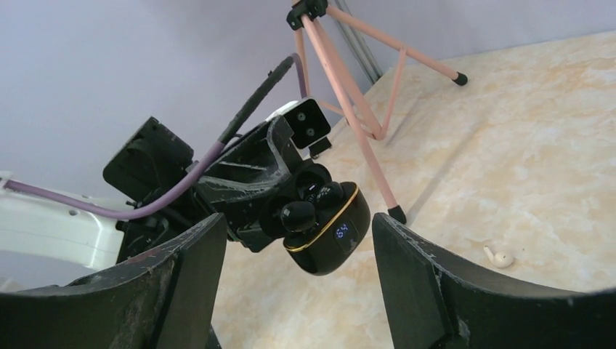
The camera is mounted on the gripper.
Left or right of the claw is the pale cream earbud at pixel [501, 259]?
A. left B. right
B
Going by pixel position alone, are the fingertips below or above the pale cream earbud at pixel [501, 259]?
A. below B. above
B
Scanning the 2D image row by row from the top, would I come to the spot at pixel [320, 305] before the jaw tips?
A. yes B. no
B
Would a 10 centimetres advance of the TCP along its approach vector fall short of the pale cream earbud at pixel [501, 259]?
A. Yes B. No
B
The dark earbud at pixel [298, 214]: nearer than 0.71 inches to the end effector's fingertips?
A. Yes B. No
A
